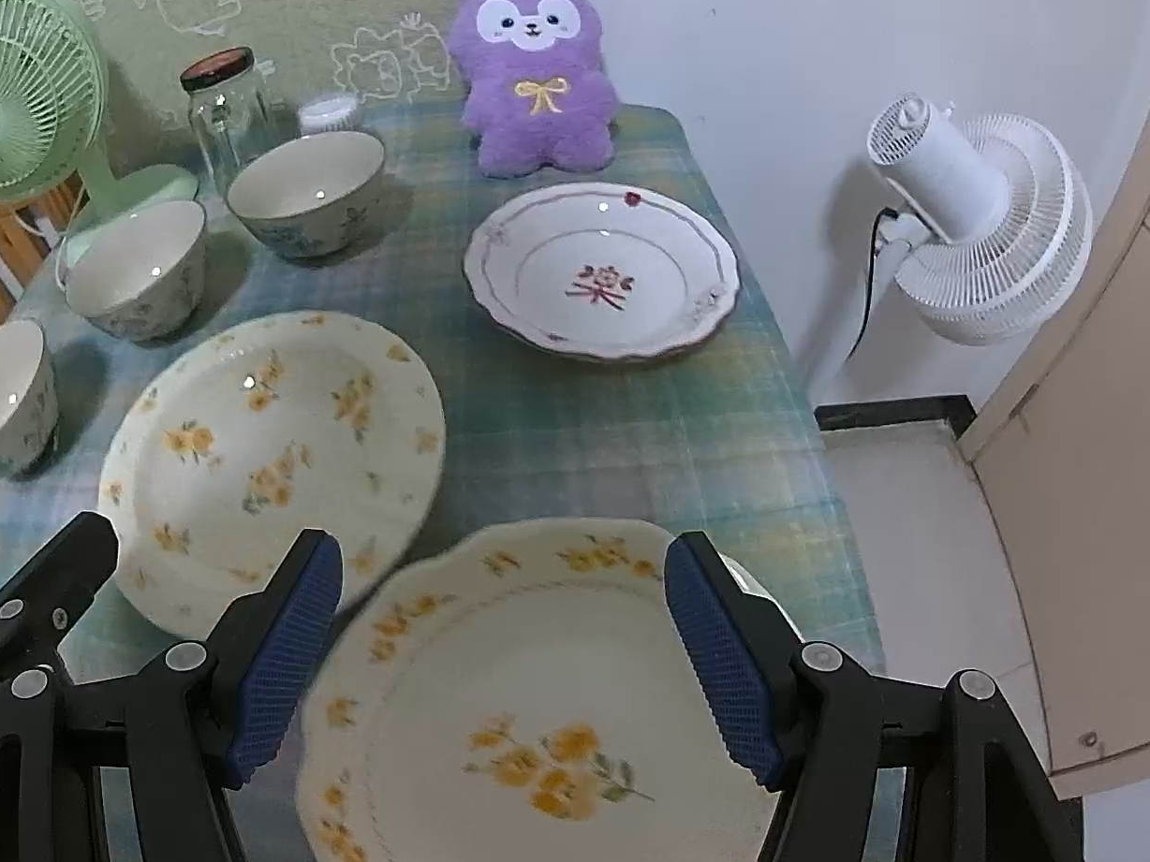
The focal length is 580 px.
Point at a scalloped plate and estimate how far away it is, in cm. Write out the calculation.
Pixel: (601, 271)
Edge pixels: (465, 272), (737, 272)
Span in the image = 737 − 465 = 272 px
Real span ≈ 17.4 cm
Depth = focal length × real span ÷ span in the image = 580 × 17.4 ÷ 272 = 37.1 cm
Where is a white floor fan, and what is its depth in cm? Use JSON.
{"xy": [986, 255], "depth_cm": 42.6}
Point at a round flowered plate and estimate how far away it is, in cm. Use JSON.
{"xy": [289, 423], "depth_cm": 32.3}
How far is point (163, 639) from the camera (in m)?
0.249
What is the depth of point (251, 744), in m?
0.064
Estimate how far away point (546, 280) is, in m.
0.384
